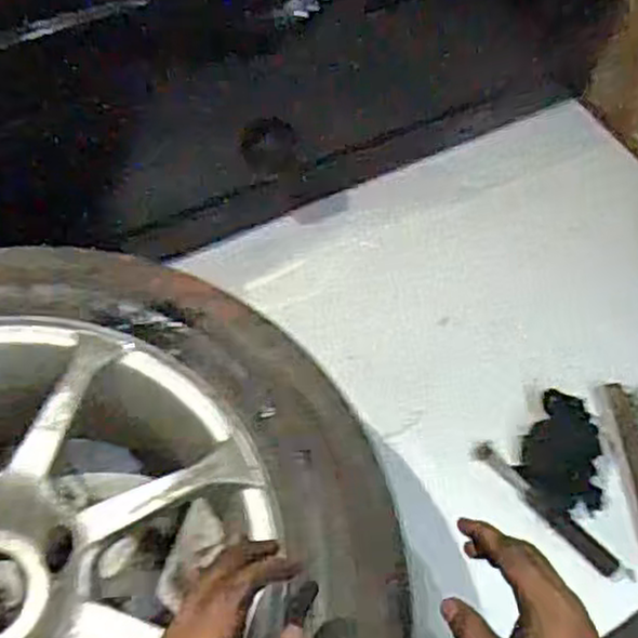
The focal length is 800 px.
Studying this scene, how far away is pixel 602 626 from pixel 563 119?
59.2 centimetres

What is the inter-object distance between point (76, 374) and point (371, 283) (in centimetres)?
39.7

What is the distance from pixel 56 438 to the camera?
22.55 inches

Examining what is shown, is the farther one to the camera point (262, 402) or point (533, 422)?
point (533, 422)

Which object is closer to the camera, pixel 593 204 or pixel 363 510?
pixel 363 510

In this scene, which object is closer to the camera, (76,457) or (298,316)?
(76,457)

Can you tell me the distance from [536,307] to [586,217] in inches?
5.32

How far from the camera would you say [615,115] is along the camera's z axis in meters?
0.955

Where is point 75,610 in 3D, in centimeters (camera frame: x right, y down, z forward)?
(-15.6, 18.7, 51.5)

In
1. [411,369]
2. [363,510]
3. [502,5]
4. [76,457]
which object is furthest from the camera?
[502,5]

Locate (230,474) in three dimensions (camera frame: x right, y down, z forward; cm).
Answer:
(-6.1, 10.9, 56.0)

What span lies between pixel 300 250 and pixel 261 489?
0.411 metres

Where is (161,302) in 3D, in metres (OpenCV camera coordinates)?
(-0.123, -0.013, 0.635)

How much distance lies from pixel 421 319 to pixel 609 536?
29.8 centimetres

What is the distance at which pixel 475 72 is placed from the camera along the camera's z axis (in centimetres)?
95.6

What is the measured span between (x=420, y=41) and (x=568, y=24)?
0.574 feet

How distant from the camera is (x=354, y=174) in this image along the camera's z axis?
0.960 m

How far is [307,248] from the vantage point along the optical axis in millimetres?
927

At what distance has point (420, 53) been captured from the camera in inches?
36.89

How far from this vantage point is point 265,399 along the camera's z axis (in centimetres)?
60.1

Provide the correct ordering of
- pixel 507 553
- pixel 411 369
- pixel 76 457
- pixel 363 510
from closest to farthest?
pixel 507 553 → pixel 363 510 → pixel 76 457 → pixel 411 369

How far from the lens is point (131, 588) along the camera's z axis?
0.697 metres

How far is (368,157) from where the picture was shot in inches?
37.78
